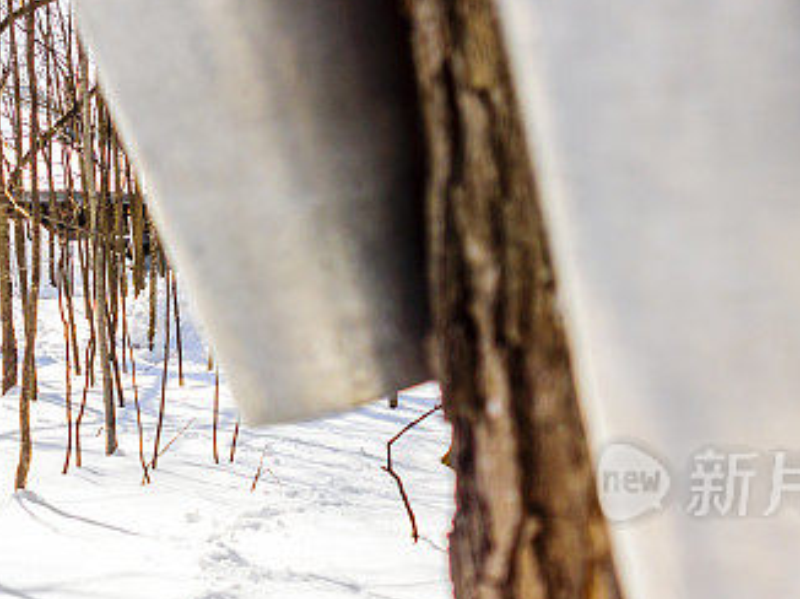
[request] How far back from the lens is the point at [732, 595]? Reply in plain English.
[reply] The camera's distance to the point at [732, 595] comes out to 199 centimetres.
[request] I'd like the distance from the camera to the twig located at [393, 472]. Reply in plain English.
[reply] The depth of the twig located at [393, 472] is 323 centimetres.
[request] At what distance from the camera does the point at [393, 8] appear? Reply in plain English.
[reply] The depth at the point at [393, 8] is 210 centimetres.
